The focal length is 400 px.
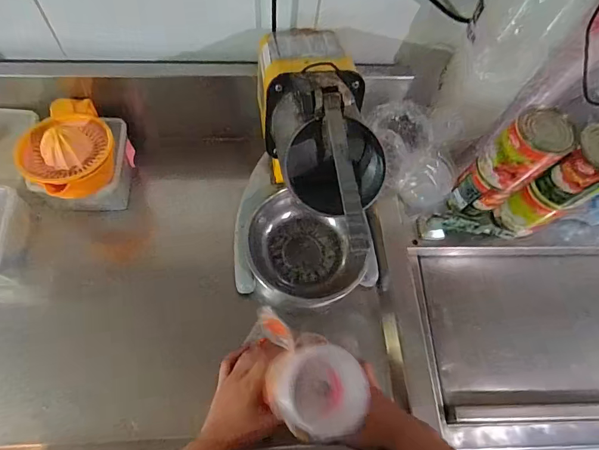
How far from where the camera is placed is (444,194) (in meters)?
0.755

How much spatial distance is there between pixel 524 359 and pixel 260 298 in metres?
0.561

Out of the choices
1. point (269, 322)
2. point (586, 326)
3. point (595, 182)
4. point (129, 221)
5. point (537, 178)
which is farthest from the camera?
point (586, 326)

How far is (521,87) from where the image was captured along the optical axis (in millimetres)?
616

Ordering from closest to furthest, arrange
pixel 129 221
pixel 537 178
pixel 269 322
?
pixel 269 322, pixel 537 178, pixel 129 221

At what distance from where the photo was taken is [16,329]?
0.624 m

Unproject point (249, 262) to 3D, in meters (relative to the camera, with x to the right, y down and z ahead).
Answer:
(-0.081, 0.060, 0.633)

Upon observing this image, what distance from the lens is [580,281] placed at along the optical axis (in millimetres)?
835

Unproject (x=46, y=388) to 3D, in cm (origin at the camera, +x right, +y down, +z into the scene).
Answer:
(-41.6, 26.8, 62.8)

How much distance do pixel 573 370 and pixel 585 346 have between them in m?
0.053

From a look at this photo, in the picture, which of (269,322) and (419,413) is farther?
(419,413)

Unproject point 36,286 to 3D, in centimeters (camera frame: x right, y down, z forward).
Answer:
(-44.6, 10.5, 64.7)

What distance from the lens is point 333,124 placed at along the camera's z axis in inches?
16.53

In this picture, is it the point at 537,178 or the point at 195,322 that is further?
the point at 195,322

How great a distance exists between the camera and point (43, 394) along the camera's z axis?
24.57 inches

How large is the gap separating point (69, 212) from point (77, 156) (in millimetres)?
159

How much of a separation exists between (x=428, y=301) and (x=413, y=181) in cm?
22.6

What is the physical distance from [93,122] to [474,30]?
1.892 feet

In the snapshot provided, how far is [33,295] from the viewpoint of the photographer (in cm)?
64.3

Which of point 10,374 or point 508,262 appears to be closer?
point 10,374

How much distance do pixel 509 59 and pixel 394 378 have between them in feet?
1.613

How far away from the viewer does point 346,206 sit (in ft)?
1.285

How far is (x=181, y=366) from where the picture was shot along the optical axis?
2.375 ft
